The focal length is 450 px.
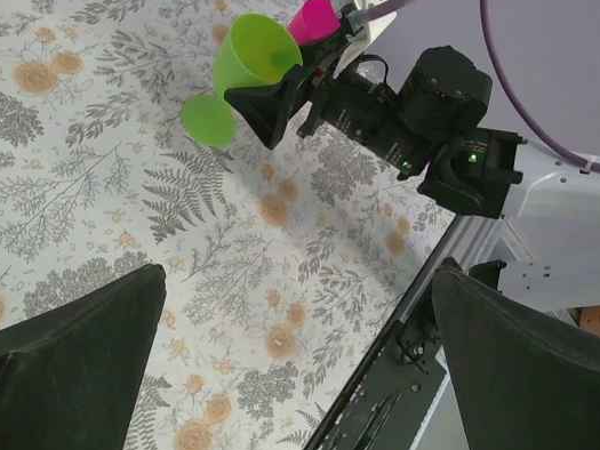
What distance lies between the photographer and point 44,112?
481 millimetres

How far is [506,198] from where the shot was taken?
1.344 ft

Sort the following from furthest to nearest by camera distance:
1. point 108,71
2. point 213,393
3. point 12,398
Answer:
1. point 108,71
2. point 213,393
3. point 12,398

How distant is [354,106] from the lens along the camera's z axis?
0.418m

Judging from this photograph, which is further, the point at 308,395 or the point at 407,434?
the point at 407,434

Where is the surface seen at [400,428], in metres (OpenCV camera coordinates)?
(0.140, 0.284, 0.619)

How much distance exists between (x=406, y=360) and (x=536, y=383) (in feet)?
1.982

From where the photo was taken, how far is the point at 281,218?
611 millimetres

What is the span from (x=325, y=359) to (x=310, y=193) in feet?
0.759

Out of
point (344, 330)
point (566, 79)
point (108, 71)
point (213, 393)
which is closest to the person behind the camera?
point (213, 393)

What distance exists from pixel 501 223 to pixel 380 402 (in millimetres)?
471

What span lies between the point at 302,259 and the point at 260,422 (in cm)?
20.9

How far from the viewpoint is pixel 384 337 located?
65.1 cm

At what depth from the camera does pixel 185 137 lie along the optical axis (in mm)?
565

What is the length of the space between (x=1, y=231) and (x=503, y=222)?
0.839m

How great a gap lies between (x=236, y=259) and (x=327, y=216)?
0.538 ft

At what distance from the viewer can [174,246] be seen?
520 mm

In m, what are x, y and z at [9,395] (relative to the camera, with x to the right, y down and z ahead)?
(-0.048, 0.028, 0.074)

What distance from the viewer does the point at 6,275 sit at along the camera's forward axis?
1.394 feet

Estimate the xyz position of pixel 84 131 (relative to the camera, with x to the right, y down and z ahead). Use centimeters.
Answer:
(-24.3, -10.5, 49.9)

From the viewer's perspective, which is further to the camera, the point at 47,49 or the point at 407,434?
the point at 407,434

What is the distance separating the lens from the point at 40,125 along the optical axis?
0.476m

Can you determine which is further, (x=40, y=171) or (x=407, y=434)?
(x=407, y=434)
